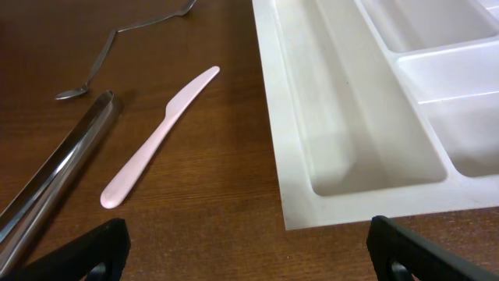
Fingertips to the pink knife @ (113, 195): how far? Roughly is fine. Around 17 centimetres
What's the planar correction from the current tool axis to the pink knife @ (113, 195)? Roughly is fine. 12 centimetres to the left / 6 centimetres down
